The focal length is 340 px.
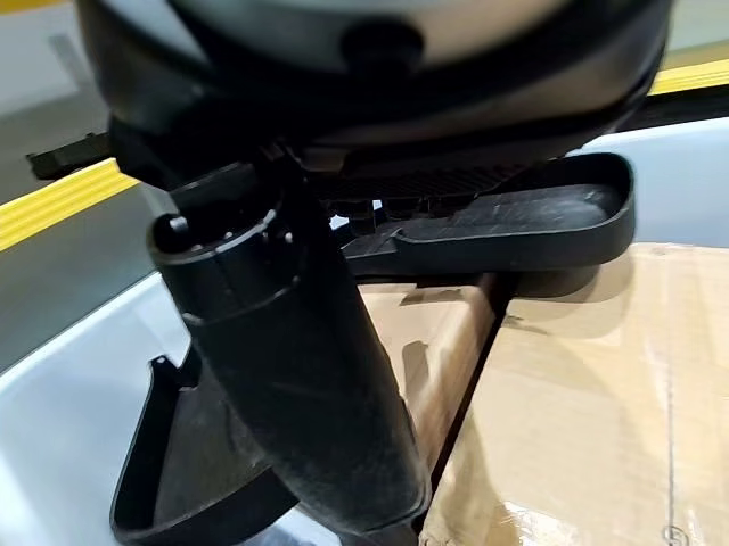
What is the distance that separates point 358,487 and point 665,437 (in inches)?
6.73

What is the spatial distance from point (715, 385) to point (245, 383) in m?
0.240

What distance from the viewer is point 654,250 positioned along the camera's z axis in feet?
0.874

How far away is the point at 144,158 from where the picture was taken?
0.199 ft

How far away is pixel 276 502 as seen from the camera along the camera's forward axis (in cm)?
14.3

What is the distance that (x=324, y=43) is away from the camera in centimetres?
4.6

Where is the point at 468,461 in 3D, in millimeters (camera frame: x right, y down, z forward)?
(60, 100, 192)

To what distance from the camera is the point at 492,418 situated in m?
0.207

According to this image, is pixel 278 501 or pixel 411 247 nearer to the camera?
pixel 278 501

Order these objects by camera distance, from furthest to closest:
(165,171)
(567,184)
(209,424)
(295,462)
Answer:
(567,184) → (209,424) → (295,462) → (165,171)

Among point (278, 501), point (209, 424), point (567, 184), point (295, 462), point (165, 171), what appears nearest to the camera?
point (165, 171)

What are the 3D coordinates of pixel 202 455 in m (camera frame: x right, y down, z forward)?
(-0.095, 0.102, 0.204)

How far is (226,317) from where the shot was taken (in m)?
0.066

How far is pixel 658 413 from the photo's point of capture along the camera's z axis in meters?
0.177

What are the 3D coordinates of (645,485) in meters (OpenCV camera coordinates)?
(0.130, 0.093, 0.155)

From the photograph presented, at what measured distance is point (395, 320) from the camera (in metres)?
0.290

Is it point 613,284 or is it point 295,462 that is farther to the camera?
point 613,284

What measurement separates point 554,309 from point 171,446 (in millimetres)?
281

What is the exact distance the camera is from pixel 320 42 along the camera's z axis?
0.045 m

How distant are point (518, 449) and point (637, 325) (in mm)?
118

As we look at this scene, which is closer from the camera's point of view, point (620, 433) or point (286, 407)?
point (286, 407)

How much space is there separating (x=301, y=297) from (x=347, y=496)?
0.059 m

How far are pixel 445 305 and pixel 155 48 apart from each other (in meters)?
0.259
